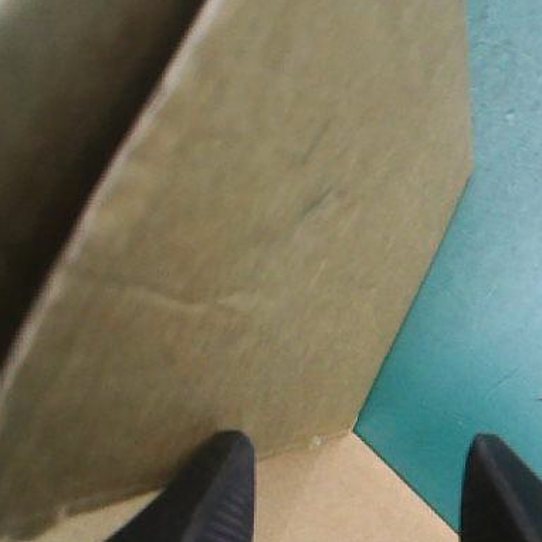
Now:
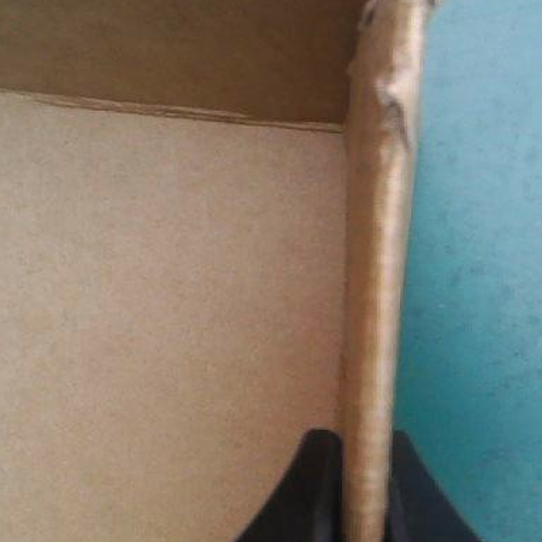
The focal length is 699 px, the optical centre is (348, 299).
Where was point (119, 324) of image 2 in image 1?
out of view
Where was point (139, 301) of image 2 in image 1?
out of view
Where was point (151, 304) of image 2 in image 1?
out of view
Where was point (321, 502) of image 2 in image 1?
on the gripper
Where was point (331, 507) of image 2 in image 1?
on the gripper
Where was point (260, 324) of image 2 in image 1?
out of view
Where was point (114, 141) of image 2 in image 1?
out of view
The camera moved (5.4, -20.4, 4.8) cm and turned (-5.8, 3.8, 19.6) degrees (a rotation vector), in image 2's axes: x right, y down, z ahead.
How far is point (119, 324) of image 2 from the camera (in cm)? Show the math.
Match in image 1: out of view, so can't triangulate
Depth by eye ≈ 15.7 cm
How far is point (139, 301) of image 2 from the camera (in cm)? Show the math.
Match in image 1: out of view, so can't triangulate
Depth by eye ≈ 15.6 cm
